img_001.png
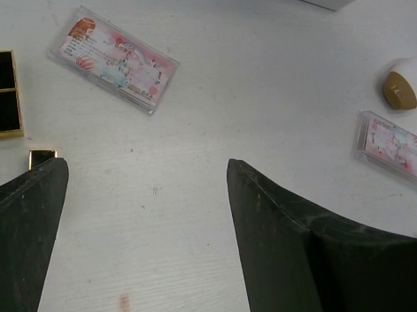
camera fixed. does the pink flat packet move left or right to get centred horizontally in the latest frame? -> right
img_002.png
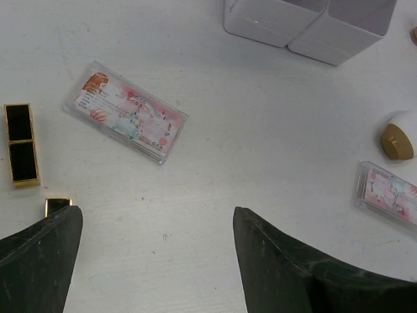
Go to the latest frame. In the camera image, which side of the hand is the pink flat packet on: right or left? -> left
